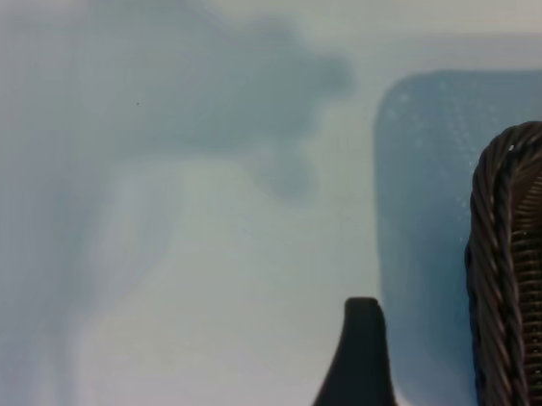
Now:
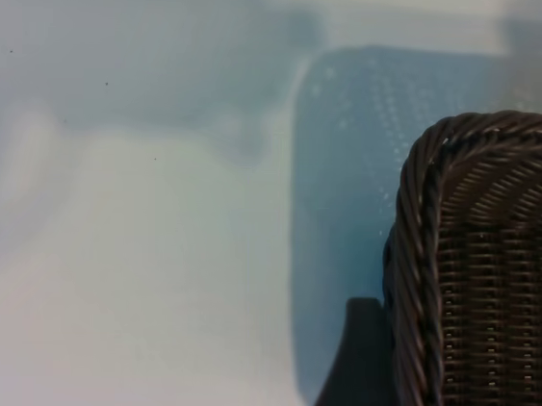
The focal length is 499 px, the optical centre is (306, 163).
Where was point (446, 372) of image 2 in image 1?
[533, 364]
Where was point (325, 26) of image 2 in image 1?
[395, 59]
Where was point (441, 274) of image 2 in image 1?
[521, 271]
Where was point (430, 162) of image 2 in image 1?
[499, 167]
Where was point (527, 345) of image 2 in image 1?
out of view
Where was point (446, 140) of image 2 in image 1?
[511, 147]
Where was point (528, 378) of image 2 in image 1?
out of view
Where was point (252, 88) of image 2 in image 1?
[336, 118]
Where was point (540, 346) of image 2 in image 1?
out of view
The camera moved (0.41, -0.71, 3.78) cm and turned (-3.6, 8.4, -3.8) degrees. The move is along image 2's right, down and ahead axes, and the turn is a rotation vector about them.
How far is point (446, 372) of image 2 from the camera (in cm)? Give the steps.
In image 1: (533, 364)
Lens distortion: small
Corrected for the turn = (533, 364) rotated by (3.6, -8.4, 3.8) degrees = (434, 330)
Disparity in y = 330 - 372 = -42 px
Pixels from centre = 330 - 163 = 167 px
Depth = (focal length · move down - pixels from centre · move ahead) / disparity = (499 · (-0.71) - 167 · 3.78) / (-42) = (-354.29 - 631.26) / (-42) = -985.55 / (-42) = 23.5 cm
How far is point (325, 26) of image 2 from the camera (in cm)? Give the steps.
In image 1: (395, 59)
Lens distortion: small
Corrected for the turn = (395, 59) rotated by (3.6, -8.4, 3.8) degrees = (329, 32)
Disparity in y = 32 - 26 = 6 px, too small to triangulate
Depth ≈ 25.5 cm
